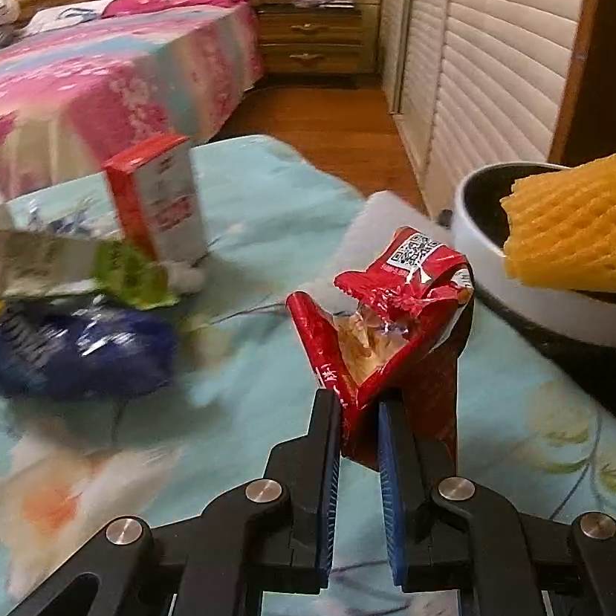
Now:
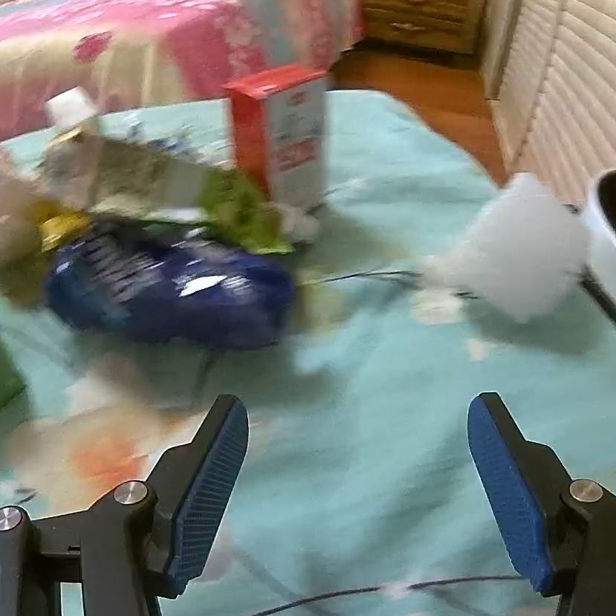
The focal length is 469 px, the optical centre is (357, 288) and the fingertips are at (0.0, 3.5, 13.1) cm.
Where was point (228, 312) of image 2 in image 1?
[122, 364]
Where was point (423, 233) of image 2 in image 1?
[299, 264]
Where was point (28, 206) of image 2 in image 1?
out of view
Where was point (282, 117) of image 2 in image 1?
[153, 185]
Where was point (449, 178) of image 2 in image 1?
[323, 207]
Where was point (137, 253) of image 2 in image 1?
[45, 326]
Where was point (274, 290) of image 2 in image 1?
[156, 338]
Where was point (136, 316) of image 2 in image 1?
[52, 379]
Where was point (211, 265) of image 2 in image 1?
[104, 326]
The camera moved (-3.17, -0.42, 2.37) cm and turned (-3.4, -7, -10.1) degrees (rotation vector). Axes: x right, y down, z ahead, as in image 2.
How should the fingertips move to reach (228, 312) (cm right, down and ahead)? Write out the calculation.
Match in image 1: (122, 364)
Lens distortion: too large to triangulate
Depth by eye ≈ 17.1 cm
Right of the camera ≈ -4.9 cm
Down from the camera ≈ 0.9 cm
Offset = (right, down, depth) − fingertips = (-4.9, 0.9, 17.1) − (0.0, 3.5, 13.1) = (-4.9, -2.6, 4.0) cm
Between the fingers? no
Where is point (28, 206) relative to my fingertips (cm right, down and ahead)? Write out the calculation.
Match in image 1: out of view, so can't triangulate
Depth by eye ≈ 21.5 cm
Right of the camera ≈ -18.7 cm
Down from the camera ≈ -4.6 cm
Offset = (right, down, depth) − fingertips = (-18.7, -4.6, 21.5) − (0.0, 3.5, 13.1) = (-18.7, -8.1, 8.4) cm
Between the fingers? no
